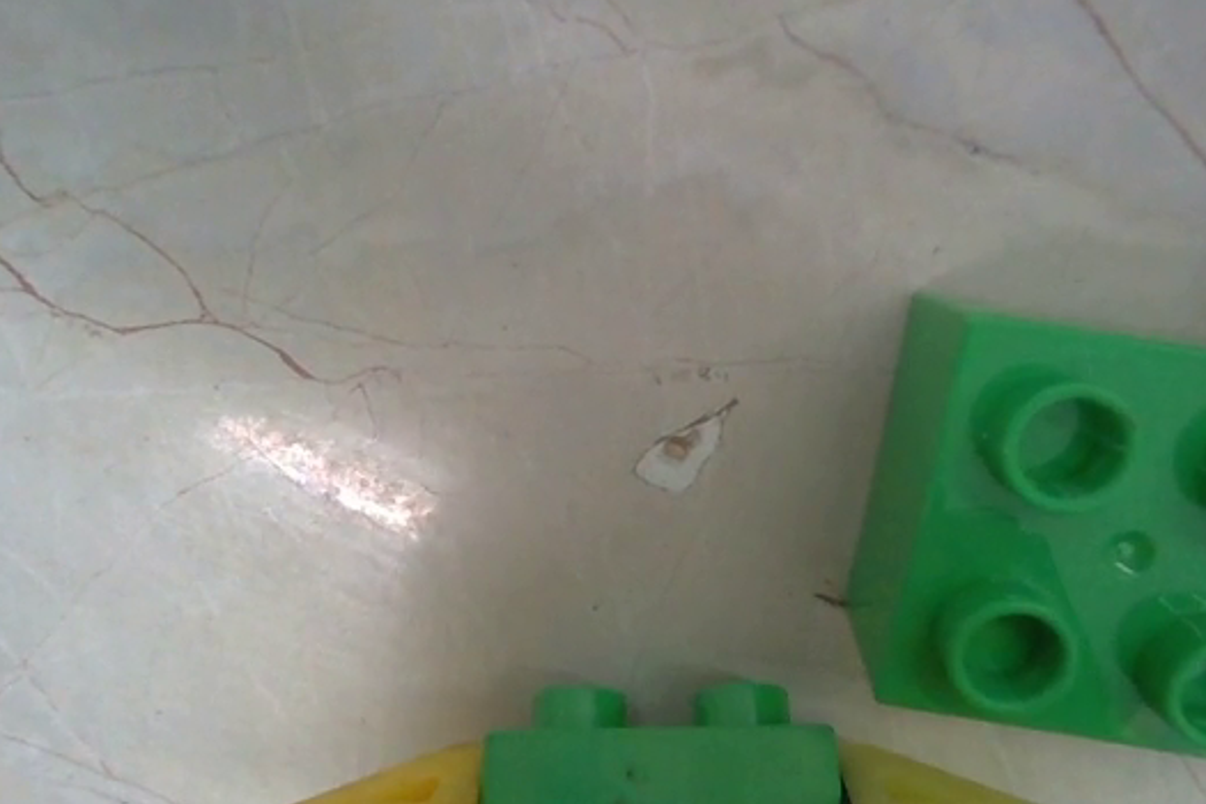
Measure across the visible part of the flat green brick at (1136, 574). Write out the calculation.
Real span ≈ 3.0 cm
Edges: (1109, 738), (1175, 346)
Span in the image = sqrt((1175 - 1109)^2 + (738 - 346)^2) = 398 px
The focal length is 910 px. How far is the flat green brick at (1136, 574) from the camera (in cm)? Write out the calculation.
Distance from the camera = focal length * real span / span in the image = 910 * 3.0 / 398 = 6.9 cm
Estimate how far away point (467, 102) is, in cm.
8.1
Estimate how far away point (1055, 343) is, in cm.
6.3
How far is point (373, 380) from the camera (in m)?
0.088
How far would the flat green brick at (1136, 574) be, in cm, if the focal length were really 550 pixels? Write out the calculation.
Distance from the camera = focal length * real span / span in the image = 550 * 3.0 / 398 = 4.1 cm
